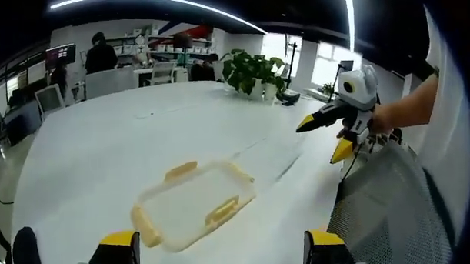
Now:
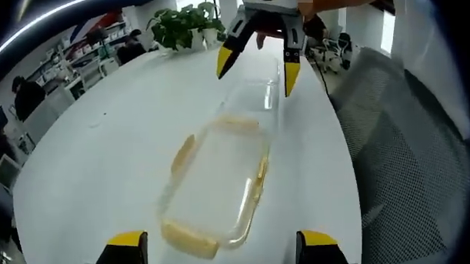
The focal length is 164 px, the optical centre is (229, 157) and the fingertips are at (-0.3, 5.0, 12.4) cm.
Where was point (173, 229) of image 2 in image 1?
[138, 212]
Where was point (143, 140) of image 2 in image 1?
[165, 148]
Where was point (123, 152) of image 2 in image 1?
[146, 148]
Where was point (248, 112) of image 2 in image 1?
[253, 168]
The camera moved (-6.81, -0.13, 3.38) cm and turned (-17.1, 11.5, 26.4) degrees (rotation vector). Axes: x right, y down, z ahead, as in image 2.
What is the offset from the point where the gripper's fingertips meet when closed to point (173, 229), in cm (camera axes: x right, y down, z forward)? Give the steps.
Match in image 1: (138, 212)
Lens distortion: too large to triangulate
Depth ≈ 16.3 cm
Right of the camera ≈ -6.3 cm
Down from the camera ≈ 8.1 cm
Offset = (right, down, depth) - fingertips = (-6.3, 8.1, 16.3) - (-0.3, 5.0, 12.4) = (-6.0, 3.1, 3.9) cm
Between the fingers? no
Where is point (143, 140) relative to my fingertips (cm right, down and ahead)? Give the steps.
Match in image 1: (165, 148)
Lens distortion: too large to triangulate
Depth ≈ 26.8 cm
Right of the camera ≈ -15.7 cm
Down from the camera ≈ -3.1 cm
Offset = (right, down, depth) - fingertips = (-15.7, -3.1, 26.8) - (-0.3, 5.0, 12.4) = (-15.4, -8.1, 14.4) cm
Between the fingers? no
